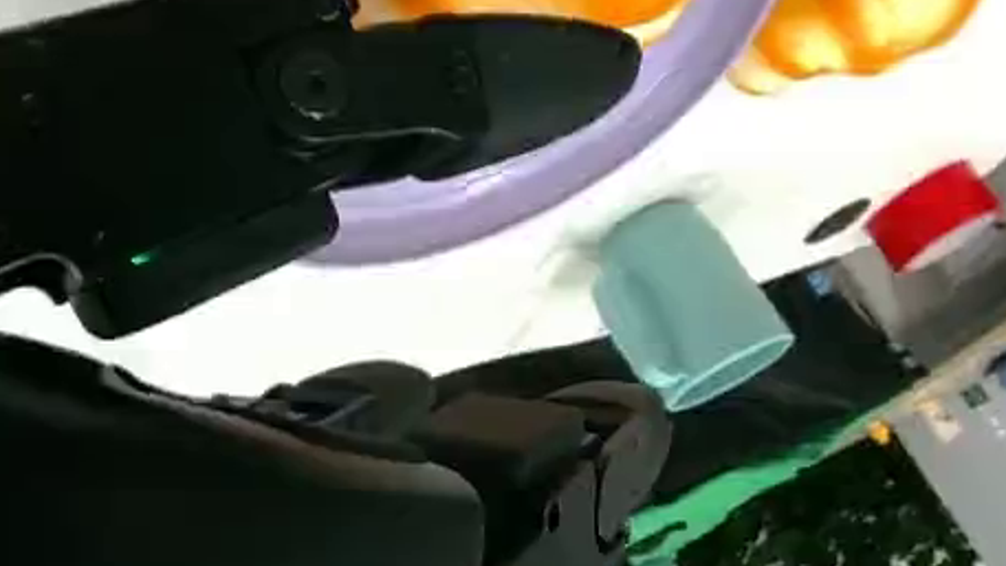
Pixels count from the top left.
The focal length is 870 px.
Measure the width of the teal mug from the image. I need it in millimeters. Digits only.
80
Checking: how far is the teal mug from my camera right now (millimeters)? Digits only.
448
